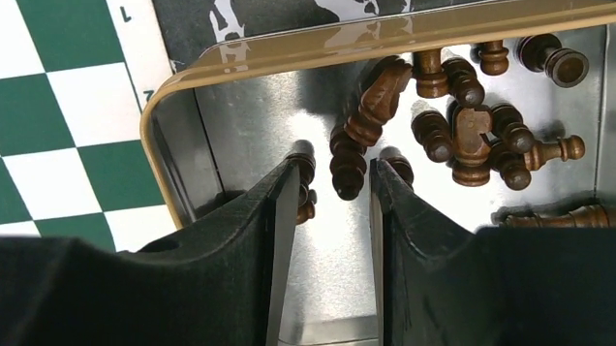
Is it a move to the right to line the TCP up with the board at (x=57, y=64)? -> nope
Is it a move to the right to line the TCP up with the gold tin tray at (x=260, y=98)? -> nope
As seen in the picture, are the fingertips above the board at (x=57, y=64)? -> nope
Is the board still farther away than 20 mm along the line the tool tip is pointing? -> yep
